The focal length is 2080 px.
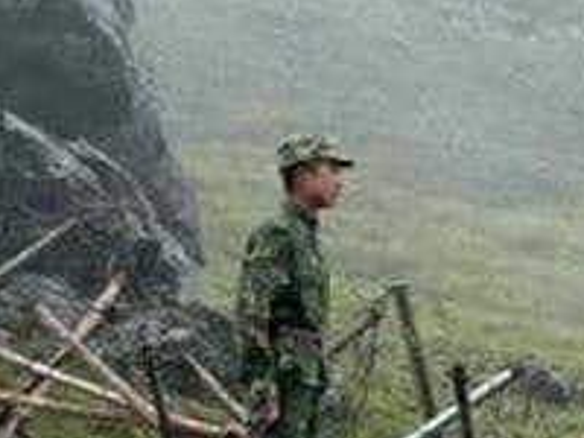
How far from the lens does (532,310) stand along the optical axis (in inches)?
1770

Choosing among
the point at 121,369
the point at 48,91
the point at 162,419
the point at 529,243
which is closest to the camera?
the point at 162,419

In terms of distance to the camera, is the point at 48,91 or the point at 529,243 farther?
the point at 529,243

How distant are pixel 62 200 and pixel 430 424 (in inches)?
548

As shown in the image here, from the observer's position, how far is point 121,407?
1863 cm

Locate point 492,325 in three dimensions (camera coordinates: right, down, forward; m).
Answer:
(3.98, 2.12, 41.22)

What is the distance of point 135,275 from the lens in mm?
28322

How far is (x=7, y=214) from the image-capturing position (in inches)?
1085

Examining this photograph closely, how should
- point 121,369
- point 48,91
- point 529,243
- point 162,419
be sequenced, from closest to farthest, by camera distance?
point 162,419 → point 121,369 → point 48,91 → point 529,243

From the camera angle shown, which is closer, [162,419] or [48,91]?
[162,419]

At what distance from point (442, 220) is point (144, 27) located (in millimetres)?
23674

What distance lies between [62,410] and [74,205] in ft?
33.5

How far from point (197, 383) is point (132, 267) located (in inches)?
132

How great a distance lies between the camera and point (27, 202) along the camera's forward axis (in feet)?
91.3

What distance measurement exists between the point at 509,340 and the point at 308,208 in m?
27.1

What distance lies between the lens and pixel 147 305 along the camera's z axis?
1065 inches

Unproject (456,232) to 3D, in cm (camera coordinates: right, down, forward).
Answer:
(430, 34, 5410)

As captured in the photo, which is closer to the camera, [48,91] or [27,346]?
[27,346]

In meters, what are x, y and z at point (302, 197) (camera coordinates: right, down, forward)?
(0.06, -0.14, 13.07)

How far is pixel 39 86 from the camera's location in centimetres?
3216

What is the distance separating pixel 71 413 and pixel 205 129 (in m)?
44.7

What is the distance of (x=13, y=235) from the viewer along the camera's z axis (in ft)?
89.8

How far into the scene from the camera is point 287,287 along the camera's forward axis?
1320cm
